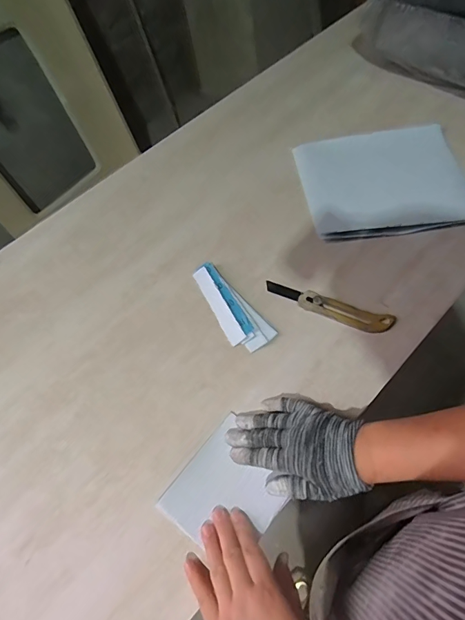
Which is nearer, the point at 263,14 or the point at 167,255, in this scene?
the point at 167,255

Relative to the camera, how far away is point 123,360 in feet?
1.820

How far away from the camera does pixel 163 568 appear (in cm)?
43.8

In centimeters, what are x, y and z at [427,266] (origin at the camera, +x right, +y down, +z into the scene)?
(29.6, -6.6, 60.3)

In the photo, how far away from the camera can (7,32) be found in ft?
3.983

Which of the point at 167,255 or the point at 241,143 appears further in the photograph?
the point at 241,143

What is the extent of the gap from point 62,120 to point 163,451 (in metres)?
1.423

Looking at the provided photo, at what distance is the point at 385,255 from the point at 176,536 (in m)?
0.479

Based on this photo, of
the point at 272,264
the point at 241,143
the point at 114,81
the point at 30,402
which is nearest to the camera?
the point at 30,402

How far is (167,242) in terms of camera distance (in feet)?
2.070

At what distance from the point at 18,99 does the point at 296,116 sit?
106.6cm

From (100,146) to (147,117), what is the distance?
39.2 cm

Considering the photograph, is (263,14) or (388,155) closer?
(388,155)

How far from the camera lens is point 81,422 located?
51.8 cm

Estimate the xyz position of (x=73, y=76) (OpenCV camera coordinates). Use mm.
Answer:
(-539, -791, 1345)

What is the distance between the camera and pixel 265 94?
2.566ft

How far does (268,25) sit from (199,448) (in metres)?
1.630

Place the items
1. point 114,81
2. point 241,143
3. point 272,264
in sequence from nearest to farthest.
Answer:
1. point 272,264
2. point 241,143
3. point 114,81

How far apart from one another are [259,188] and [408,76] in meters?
0.413

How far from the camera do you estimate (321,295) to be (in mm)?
580

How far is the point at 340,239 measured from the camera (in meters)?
0.628

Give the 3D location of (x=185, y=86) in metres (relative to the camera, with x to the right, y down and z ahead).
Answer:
(-0.234, -1.107, 1.970)

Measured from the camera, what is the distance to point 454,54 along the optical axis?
0.672m
